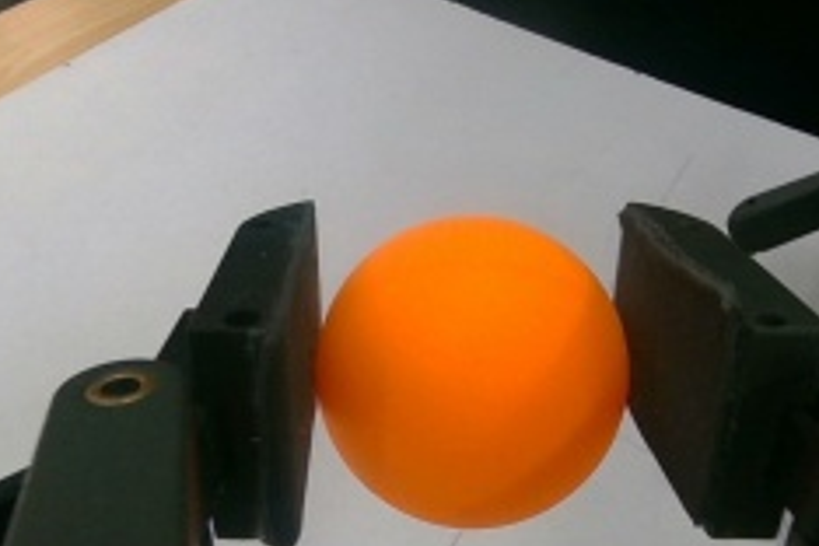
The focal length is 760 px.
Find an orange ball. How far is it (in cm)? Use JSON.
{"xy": [474, 341], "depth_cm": 9.9}
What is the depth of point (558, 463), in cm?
10.3
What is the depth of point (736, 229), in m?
0.285
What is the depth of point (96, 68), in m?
0.397
